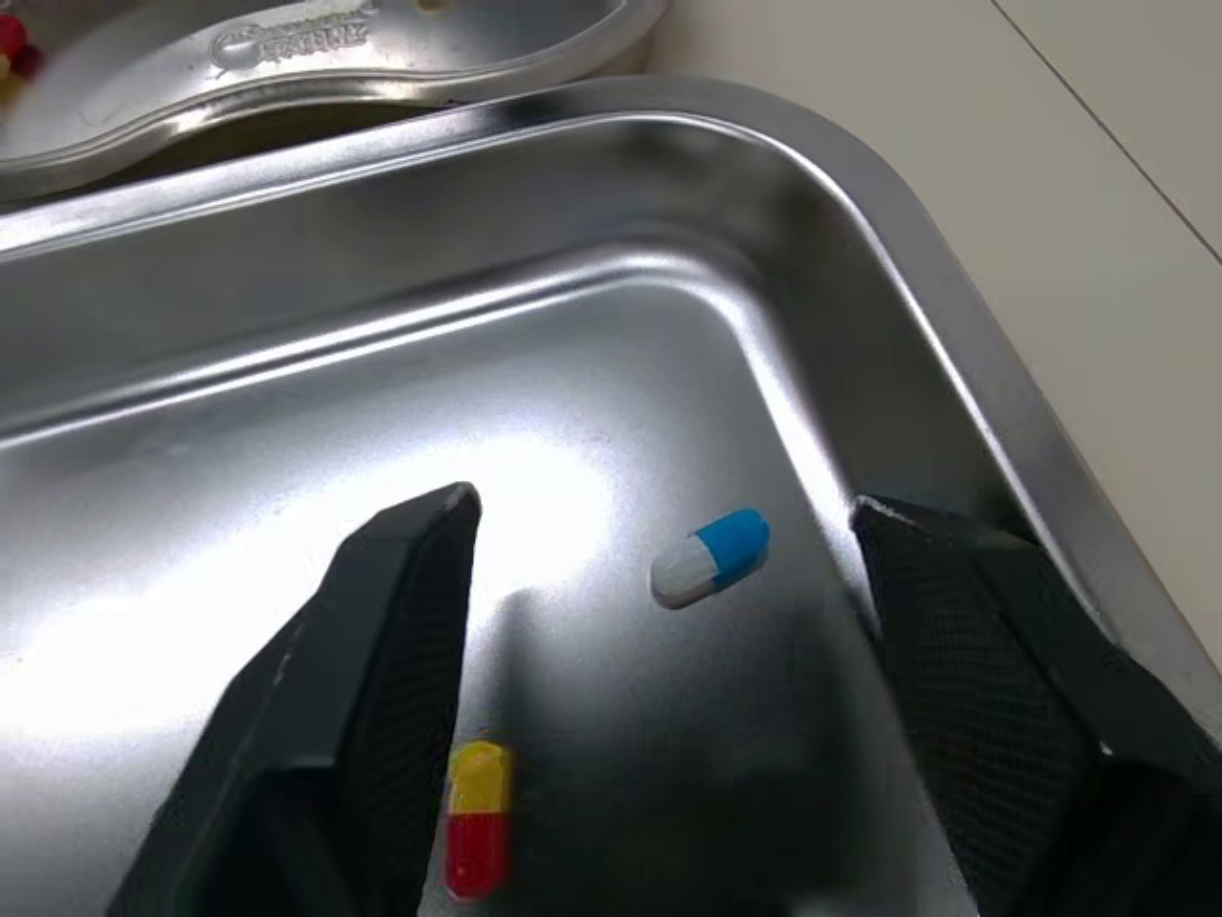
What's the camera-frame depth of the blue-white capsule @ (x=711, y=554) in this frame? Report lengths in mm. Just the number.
120
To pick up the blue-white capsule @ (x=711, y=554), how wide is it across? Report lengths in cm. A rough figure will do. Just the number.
1
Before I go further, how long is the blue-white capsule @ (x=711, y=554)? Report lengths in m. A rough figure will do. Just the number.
0.02
